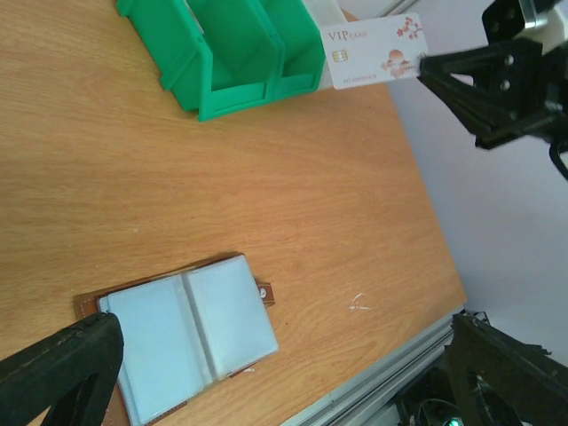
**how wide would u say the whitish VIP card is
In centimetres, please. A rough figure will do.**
5 centimeters.

